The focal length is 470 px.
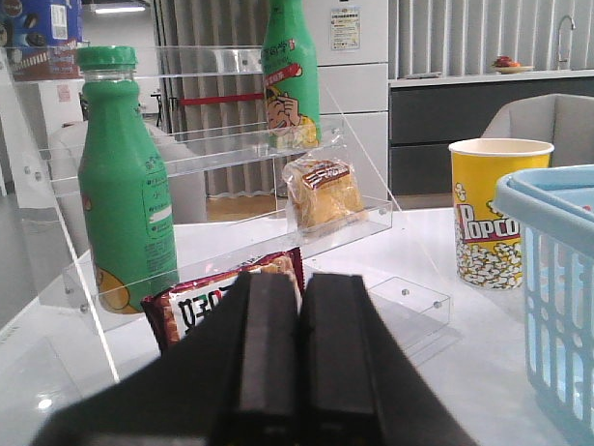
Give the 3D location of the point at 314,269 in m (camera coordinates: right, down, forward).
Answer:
(0.026, 0.068, 0.701)

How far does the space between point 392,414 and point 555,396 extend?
0.373m

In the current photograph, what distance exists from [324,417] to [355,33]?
346.0 cm

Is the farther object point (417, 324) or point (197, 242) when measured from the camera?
point (197, 242)

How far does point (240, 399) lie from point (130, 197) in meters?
0.310

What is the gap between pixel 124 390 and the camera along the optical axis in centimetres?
7.1

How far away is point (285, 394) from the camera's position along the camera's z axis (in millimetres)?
77

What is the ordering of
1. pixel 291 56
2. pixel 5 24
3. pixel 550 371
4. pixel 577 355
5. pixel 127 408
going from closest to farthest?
1. pixel 127 408
2. pixel 577 355
3. pixel 550 371
4. pixel 5 24
5. pixel 291 56

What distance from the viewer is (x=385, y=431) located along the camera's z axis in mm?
67

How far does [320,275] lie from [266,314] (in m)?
0.020

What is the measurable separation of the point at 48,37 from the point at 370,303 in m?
0.450

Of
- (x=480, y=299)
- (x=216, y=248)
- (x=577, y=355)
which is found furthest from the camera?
(x=216, y=248)

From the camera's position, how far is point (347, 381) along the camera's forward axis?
7.7cm

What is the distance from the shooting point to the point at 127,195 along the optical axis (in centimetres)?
35.7

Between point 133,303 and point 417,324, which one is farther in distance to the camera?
point 417,324

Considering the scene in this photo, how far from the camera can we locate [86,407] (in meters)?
0.067

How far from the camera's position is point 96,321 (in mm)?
345

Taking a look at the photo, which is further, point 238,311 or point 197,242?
point 197,242

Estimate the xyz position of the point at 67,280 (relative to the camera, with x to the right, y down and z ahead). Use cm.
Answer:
(-19.3, 4.7, 40.5)

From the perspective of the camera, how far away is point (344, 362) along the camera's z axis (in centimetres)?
8.1

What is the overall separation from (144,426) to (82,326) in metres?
0.578

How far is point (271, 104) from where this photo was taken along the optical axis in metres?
0.543

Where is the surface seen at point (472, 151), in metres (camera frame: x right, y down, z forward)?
(0.229, -0.093, 0.615)
